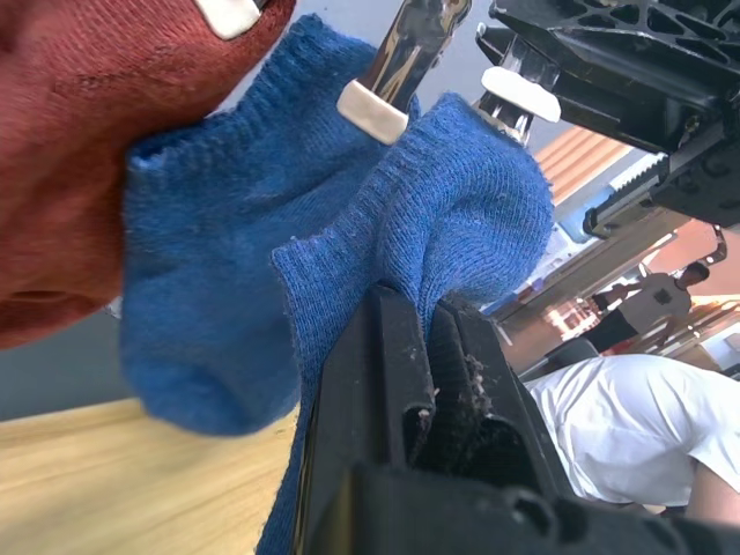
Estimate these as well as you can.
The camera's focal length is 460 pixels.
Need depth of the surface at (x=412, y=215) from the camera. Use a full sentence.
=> The distance between the lens and the surface at (x=412, y=215) is 0.093 m.
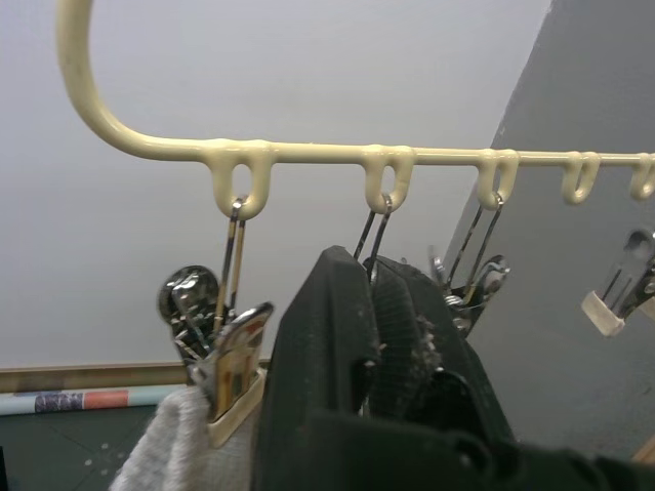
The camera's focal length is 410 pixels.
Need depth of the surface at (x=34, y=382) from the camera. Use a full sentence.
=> The distance between the lens and the surface at (x=34, y=382) is 0.843 m.
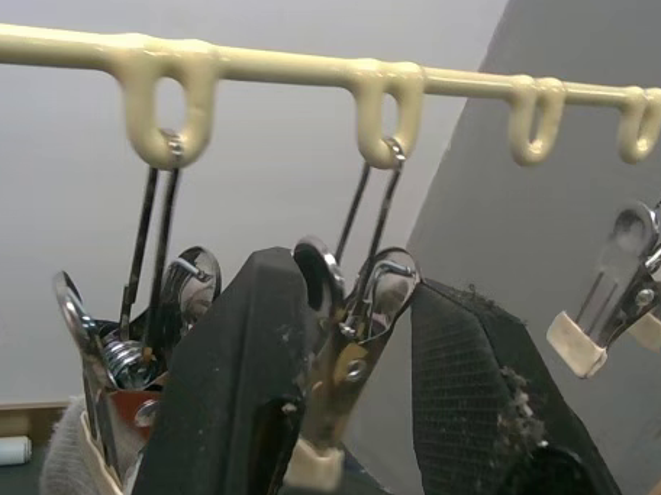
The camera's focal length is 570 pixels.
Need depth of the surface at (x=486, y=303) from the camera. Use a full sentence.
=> The distance between the lens and the surface at (x=486, y=303) is 0.091 m.
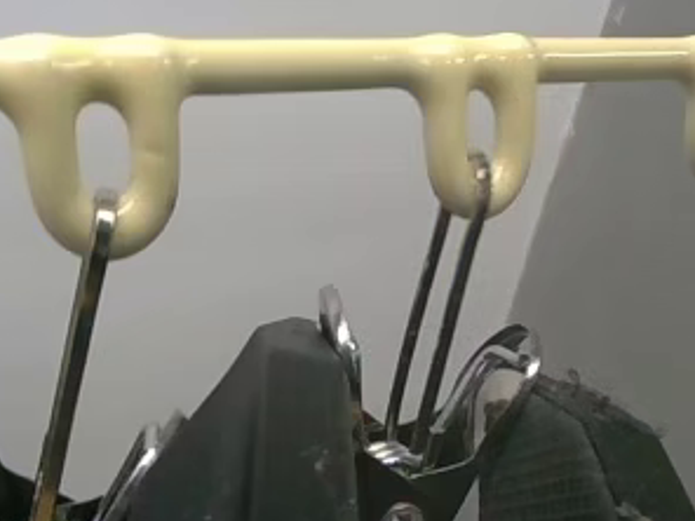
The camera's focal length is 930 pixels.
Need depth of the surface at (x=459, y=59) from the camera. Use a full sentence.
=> The distance between the lens and the surface at (x=459, y=59) is 0.114 m.
